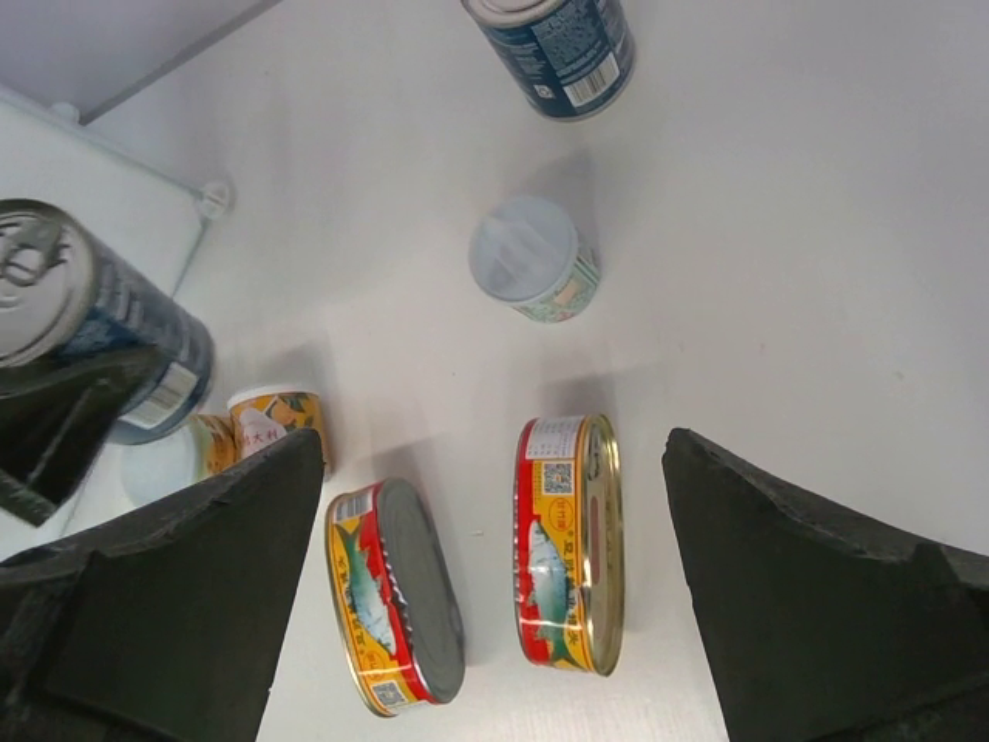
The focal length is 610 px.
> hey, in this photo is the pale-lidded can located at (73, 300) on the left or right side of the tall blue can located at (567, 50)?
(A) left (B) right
(A)
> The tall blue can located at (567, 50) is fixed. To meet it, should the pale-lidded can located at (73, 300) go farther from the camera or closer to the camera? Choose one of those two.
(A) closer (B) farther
(B)
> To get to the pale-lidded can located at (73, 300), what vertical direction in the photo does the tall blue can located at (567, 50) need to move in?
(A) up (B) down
(B)
